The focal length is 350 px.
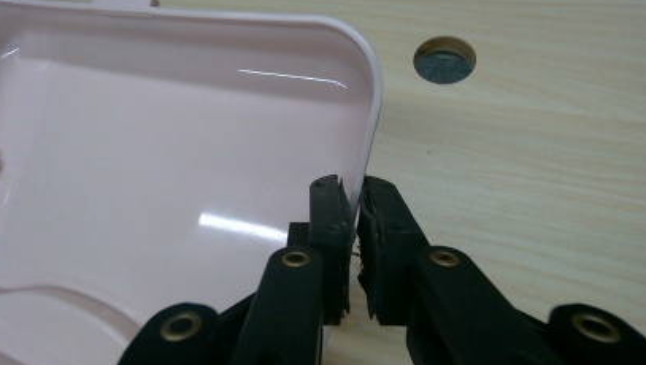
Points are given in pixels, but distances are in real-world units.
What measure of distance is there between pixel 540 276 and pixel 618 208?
69 millimetres

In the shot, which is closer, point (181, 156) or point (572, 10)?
point (181, 156)

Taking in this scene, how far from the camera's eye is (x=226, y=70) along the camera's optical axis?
18.1cm

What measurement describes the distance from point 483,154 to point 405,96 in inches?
3.03

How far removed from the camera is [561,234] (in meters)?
0.226

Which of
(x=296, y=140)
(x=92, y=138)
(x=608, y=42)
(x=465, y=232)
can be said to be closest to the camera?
(x=296, y=140)

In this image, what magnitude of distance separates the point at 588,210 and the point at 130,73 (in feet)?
0.985

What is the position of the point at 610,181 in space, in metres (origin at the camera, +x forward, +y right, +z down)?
(0.231, 0.192, -0.001)

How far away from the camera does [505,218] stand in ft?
0.772

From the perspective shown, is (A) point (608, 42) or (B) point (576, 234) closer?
(B) point (576, 234)

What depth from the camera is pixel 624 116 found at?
0.243m

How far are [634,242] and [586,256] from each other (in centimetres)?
2.9

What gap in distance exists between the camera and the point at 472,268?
0.067 metres

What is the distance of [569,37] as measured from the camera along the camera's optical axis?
0.273m

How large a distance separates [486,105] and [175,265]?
24.4 cm

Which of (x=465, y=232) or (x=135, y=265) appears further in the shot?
(x=465, y=232)

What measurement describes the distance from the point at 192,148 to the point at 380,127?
14.9 centimetres

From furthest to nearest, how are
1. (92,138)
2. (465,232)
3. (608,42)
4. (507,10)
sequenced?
(507,10) > (608,42) > (465,232) > (92,138)

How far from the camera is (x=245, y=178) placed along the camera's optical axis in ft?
0.591

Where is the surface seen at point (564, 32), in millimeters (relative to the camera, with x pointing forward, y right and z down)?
(275, 192, -120)

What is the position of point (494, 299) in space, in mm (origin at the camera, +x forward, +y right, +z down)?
(59, 29, 20)

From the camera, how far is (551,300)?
0.701 ft

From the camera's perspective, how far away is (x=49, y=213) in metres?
0.201
